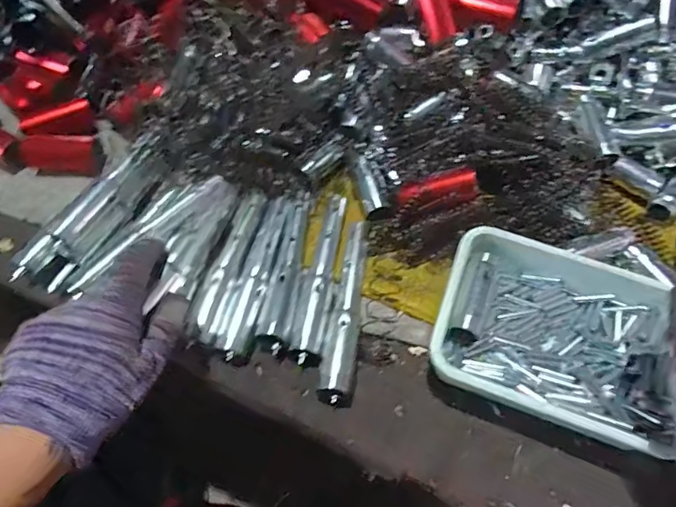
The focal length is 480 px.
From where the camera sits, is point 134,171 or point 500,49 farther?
point 500,49

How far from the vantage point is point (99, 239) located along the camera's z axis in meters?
0.387

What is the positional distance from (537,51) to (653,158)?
145 millimetres

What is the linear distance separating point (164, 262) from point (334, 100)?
222 millimetres

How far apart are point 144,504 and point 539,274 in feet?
2.264

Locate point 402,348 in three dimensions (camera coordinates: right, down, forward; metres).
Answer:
(0.050, 0.072, 0.368)

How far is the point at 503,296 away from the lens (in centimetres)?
38.2

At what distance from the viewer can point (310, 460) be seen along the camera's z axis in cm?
83.6

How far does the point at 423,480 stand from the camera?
0.331 meters

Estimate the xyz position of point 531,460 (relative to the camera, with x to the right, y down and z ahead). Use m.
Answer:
(0.134, 0.144, 0.333)

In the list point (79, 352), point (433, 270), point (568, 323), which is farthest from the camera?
point (433, 270)

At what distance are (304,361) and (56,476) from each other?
16.2 cm

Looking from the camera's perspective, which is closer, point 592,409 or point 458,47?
point 592,409

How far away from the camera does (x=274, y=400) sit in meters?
0.353

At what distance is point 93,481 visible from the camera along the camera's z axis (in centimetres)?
70.4

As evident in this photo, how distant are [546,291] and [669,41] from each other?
267 mm

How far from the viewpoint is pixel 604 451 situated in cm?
33.5

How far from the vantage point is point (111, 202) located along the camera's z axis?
38.7cm

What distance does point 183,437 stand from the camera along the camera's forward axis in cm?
77.8

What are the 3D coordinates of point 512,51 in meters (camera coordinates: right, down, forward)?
(0.166, -0.193, 0.457)

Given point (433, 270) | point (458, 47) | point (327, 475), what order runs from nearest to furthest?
point (433, 270) < point (458, 47) < point (327, 475)

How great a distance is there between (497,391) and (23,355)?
287 mm

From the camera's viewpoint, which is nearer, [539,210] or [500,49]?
[539,210]
